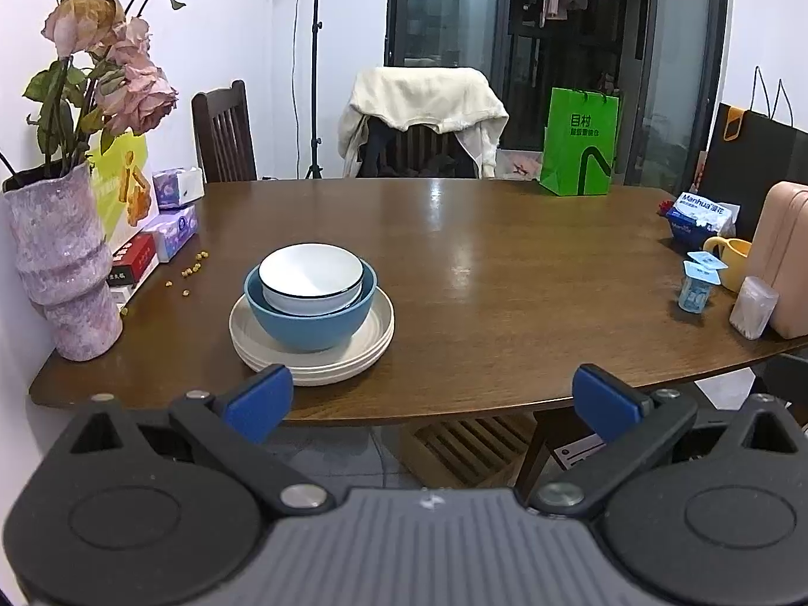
Which of the two, the white bowl at [310, 280] or the green paper bag, is further from the camera?
[1] the green paper bag
[2] the white bowl
1

Depth to the blue bowl at [300, 333], please.
[1] 0.22 m
[2] 0.84 m
[3] 0.43 m
3

Quick check: width of the white bowl at [310, 280]?
[1] 0.11 m
[2] 0.18 m
[3] 0.04 m
[4] 0.07 m
1

Depth estimate for the yellow mug, please.
[1] 0.68 m
[2] 1.40 m
1

